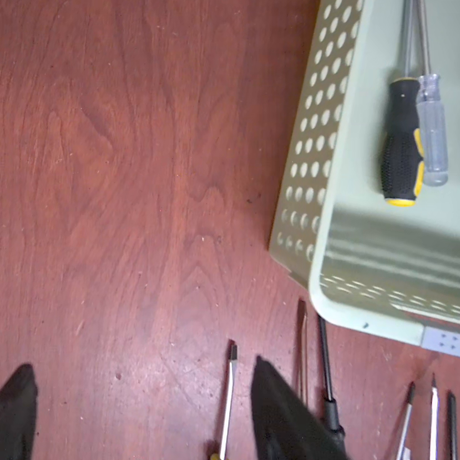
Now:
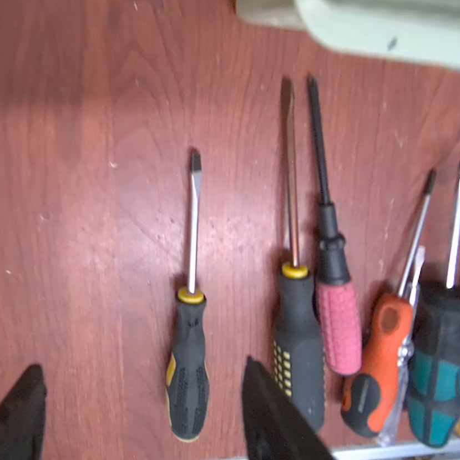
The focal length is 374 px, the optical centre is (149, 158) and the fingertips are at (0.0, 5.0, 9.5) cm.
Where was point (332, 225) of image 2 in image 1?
[335, 419]
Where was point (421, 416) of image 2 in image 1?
out of view
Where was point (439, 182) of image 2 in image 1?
[418, 394]
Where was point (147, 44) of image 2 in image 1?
[207, 264]
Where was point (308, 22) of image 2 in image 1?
[315, 305]
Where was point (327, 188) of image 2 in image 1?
[331, 387]
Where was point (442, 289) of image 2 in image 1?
out of view
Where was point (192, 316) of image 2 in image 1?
out of view
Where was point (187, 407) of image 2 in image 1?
out of view
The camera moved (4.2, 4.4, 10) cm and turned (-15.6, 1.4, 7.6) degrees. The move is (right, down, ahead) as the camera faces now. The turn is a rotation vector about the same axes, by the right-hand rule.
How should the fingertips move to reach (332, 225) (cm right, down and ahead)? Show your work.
In image 1: (335, 419)
Lens distortion: small, but non-square pixels can throw off triangulation
Estimated depth: about 20.7 cm
Right of the camera: about 10.2 cm
Down from the camera: about 3.5 cm
Offset = (right, down, depth) - fingertips = (10.2, 3.5, 20.7) - (0.0, 5.0, 9.5) = (10.2, -1.5, 11.2) cm
Between the fingers? no
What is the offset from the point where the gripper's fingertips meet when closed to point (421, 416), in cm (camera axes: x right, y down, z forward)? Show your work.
In image 1: out of view, so can't triangulate
Estimated depth: about 23.0 cm
Right of the camera: about 16.9 cm
Down from the camera: about 14.9 cm
Offset = (right, down, depth) - fingertips = (16.9, 14.9, 23.0) - (0.0, 5.0, 9.5) = (16.9, 9.9, 13.5) cm
Between the fingers? no
